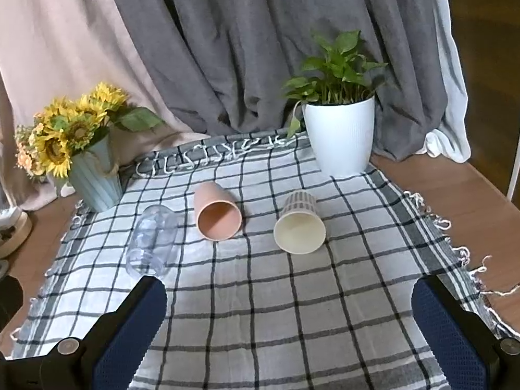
Relative to the camera, the white paper cup located at column 299, row 232 sits at a depth of 18.0 in.
In terms of distance to the camera, between the checked cloth and the pink cup located at column 219, row 218 the larger belongs to the pink cup.
The potted plant located at column 334, row 90 sits 22.6 in from the camera.
